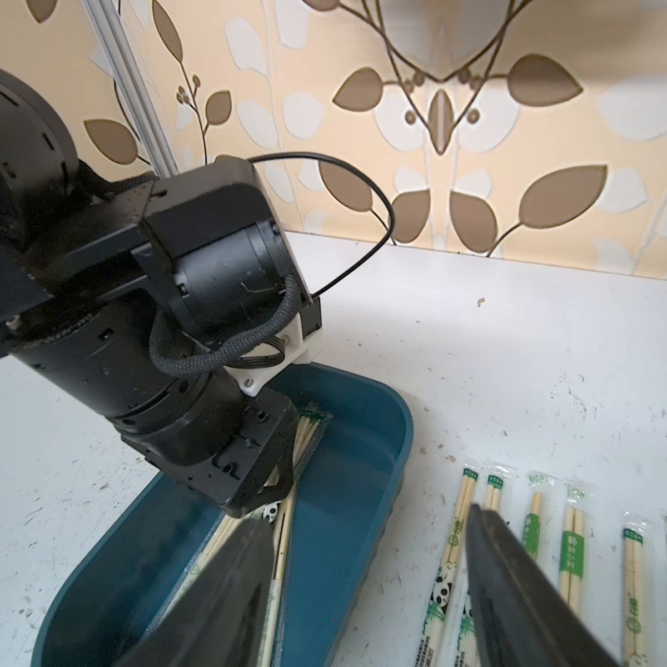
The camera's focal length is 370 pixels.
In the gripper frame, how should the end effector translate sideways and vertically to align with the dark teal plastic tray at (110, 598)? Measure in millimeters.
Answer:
172 millimeters left, 179 millimeters down
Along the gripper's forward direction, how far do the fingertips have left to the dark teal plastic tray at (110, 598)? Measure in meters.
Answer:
approx. 0.085 meters
